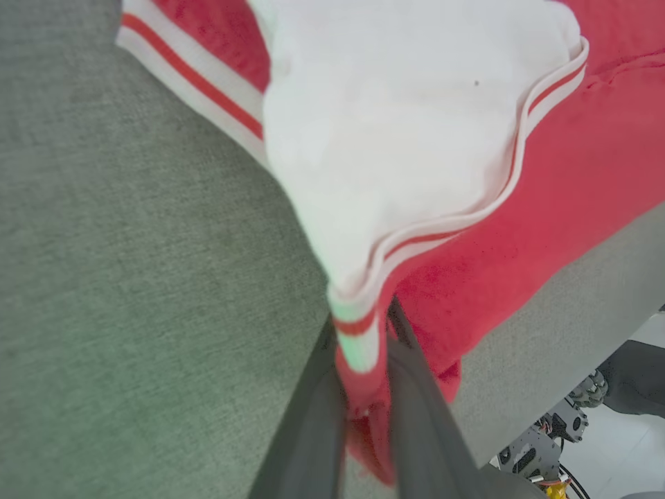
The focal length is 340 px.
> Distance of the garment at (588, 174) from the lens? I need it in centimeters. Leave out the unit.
17.5
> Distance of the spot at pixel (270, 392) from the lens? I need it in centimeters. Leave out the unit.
13.5
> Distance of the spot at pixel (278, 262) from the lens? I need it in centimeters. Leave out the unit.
13.1
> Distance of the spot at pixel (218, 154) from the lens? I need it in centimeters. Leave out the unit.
12.3
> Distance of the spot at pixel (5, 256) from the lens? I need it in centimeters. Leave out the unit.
10.7
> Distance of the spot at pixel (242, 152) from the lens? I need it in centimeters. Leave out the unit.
12.5
